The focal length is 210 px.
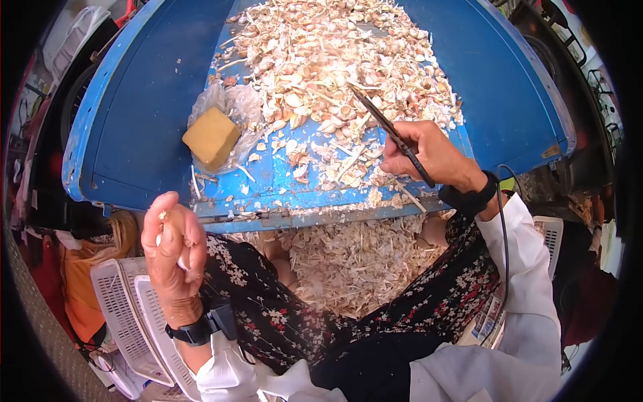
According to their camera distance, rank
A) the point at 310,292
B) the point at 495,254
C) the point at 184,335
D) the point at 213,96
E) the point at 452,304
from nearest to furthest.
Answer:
the point at 184,335 < the point at 495,254 < the point at 452,304 < the point at 213,96 < the point at 310,292

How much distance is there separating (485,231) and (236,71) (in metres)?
0.588

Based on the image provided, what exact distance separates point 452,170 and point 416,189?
0.128 metres

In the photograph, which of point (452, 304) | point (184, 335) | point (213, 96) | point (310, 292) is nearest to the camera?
point (184, 335)

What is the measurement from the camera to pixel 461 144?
36.0 cm

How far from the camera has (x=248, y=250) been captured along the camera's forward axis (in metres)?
0.347

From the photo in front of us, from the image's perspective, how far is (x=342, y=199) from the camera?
1.101 ft

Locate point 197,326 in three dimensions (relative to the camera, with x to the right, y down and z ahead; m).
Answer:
(-0.151, 0.173, 0.188)

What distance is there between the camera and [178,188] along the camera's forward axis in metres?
0.304

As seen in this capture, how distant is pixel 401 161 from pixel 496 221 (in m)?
0.161

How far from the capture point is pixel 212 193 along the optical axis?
0.343m

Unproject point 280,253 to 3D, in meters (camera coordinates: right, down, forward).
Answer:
(-0.112, 0.193, 0.619)

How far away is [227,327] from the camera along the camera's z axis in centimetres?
21.7

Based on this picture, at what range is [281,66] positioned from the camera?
0.361m

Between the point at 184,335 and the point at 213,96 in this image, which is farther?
the point at 213,96

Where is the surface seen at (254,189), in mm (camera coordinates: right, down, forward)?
(-107, -4, 343)

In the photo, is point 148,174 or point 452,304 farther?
point 452,304

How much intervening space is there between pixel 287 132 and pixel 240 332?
35.4 cm

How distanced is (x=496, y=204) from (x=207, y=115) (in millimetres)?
487

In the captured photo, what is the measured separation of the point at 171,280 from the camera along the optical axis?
150 mm

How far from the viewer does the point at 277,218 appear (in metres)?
0.327

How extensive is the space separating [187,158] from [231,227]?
16.4 centimetres

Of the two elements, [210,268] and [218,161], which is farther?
[218,161]
